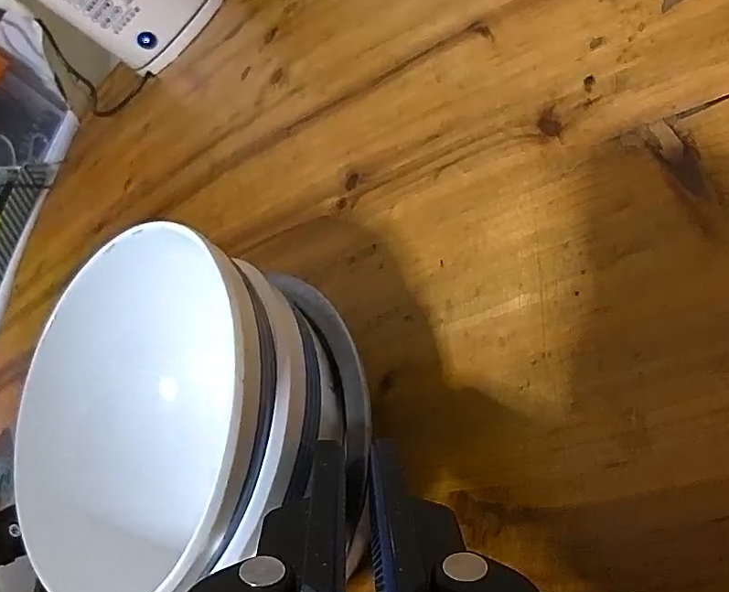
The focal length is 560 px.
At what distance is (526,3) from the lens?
22.0 cm

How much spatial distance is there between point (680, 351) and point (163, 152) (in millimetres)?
384

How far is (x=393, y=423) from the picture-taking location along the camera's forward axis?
17.4 centimetres

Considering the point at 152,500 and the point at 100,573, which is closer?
the point at 100,573

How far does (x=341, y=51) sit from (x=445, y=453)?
0.234 m

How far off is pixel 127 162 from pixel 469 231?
0.374 m

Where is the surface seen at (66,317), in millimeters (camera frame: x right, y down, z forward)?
(-100, 7, 170)

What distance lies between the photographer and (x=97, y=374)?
17.0cm

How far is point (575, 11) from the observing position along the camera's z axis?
0.199 meters

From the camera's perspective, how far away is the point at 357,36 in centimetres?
29.6

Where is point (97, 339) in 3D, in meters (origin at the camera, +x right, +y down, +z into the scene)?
(-0.088, 0.014, 0.170)

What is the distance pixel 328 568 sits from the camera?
0.078 metres

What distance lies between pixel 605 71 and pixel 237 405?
167mm

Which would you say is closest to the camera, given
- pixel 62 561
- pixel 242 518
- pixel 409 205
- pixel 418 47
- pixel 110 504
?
pixel 242 518

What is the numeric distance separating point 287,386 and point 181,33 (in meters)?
0.498

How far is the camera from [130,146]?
1.538 ft

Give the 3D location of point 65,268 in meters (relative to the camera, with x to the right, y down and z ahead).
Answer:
(-0.264, -0.026, 0.448)

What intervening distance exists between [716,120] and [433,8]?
0.548 ft

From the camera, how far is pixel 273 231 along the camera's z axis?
0.858ft

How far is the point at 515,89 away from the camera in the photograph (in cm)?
20.3

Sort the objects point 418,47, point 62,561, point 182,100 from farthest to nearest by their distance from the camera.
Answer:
point 182,100, point 418,47, point 62,561

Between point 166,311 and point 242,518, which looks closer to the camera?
point 242,518
